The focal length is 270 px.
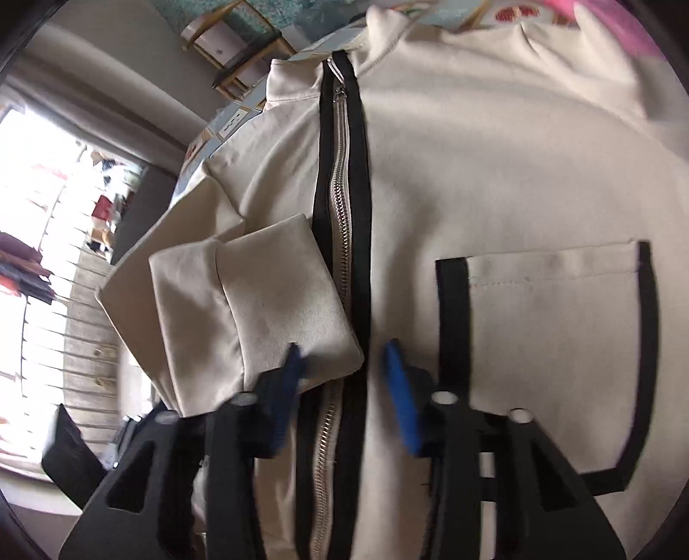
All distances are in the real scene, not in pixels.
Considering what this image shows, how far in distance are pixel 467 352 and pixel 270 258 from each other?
11.3 centimetres

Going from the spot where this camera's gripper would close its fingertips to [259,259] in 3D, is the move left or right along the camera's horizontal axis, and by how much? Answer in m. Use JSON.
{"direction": "left", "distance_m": 0.047}

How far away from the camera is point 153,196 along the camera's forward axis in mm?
1075

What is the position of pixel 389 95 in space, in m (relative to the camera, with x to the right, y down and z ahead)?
(0.039, -0.152, 0.171)

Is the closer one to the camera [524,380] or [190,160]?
[524,380]

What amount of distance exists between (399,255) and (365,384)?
0.065 m

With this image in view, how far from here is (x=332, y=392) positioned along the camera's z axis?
0.128 meters

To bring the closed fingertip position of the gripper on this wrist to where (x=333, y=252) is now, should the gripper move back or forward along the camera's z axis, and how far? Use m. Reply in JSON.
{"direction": "forward", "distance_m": 0.024}

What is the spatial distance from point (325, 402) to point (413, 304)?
6.6cm

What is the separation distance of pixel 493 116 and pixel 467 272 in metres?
0.100

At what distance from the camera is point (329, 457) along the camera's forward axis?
0.380 ft

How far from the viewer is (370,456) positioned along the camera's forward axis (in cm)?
10.9

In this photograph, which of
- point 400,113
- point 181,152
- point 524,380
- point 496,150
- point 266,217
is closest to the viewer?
point 524,380

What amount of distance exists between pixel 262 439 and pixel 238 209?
195 mm

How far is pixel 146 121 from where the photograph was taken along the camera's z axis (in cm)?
104.7

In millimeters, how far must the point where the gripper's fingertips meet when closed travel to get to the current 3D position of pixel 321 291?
35

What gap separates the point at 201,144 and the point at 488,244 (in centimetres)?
50.5

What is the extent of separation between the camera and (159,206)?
1124mm

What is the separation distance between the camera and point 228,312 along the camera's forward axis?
0.477 feet

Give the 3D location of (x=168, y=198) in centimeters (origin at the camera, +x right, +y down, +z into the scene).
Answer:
(-93.1, -46.5, 115.5)

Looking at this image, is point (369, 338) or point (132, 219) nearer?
point (369, 338)

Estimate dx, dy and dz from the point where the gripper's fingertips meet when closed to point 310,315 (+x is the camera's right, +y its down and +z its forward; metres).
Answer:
(-0.016, -0.021, 0.002)

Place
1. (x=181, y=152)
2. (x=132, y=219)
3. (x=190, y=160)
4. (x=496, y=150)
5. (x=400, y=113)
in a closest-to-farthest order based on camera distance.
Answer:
(x=496, y=150) < (x=400, y=113) < (x=190, y=160) < (x=132, y=219) < (x=181, y=152)

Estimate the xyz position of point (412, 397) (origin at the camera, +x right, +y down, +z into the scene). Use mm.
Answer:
(23, 36, 79)

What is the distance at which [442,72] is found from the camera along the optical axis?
14.9 cm

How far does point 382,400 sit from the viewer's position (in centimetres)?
11.6

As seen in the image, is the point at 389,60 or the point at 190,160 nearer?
the point at 389,60
